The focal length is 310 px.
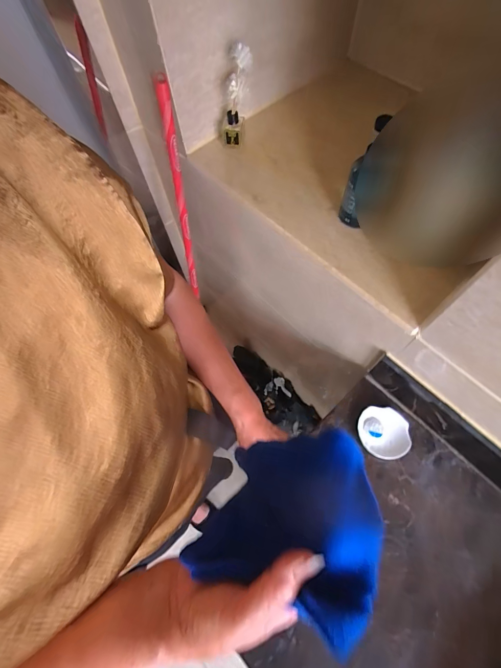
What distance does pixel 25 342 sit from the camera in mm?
169

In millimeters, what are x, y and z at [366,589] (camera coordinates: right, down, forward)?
(75, 166, 201)

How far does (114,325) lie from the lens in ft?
0.70

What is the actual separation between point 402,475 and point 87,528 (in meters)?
0.53

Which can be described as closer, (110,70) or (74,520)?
(74,520)

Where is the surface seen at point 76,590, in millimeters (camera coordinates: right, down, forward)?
(-118, 175, 212)

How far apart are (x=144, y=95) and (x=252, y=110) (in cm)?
21.4

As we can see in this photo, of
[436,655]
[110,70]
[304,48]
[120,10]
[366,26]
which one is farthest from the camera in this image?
[304,48]

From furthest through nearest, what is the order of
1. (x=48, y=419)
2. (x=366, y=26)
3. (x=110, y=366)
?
(x=366, y=26), (x=110, y=366), (x=48, y=419)

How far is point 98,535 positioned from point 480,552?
579 millimetres

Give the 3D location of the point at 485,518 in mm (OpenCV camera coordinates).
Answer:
(384, 300, 505)

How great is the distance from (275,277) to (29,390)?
601mm

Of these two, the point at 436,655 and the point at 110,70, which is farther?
the point at 110,70

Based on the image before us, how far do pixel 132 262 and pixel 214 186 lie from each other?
0.46 m

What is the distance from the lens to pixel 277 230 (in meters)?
0.56

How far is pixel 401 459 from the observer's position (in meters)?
0.56

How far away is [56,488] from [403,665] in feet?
1.87

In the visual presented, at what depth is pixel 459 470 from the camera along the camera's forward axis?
54.3 cm

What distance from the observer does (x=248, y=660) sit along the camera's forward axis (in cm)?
46.3

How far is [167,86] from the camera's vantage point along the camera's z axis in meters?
0.52

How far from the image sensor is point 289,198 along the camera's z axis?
1.886ft

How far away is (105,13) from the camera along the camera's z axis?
0.52 meters

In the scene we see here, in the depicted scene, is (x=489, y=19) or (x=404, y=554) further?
(x=489, y=19)
